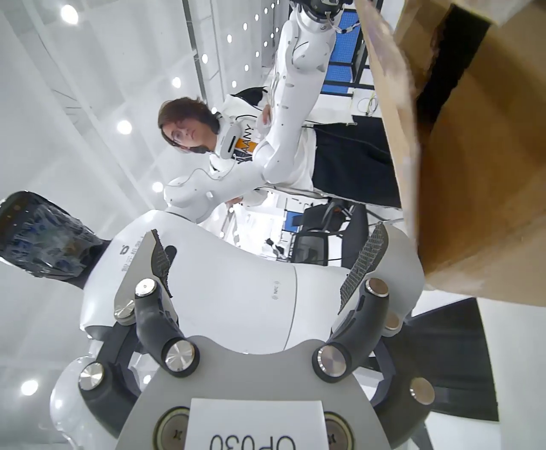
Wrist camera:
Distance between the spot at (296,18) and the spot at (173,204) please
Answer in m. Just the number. 0.481
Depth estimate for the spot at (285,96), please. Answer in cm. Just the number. 47.1
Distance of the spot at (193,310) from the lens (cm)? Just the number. 37.0
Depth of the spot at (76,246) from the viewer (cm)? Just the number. 43.9
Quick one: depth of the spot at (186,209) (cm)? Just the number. 55.2
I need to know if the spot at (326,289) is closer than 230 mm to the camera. no
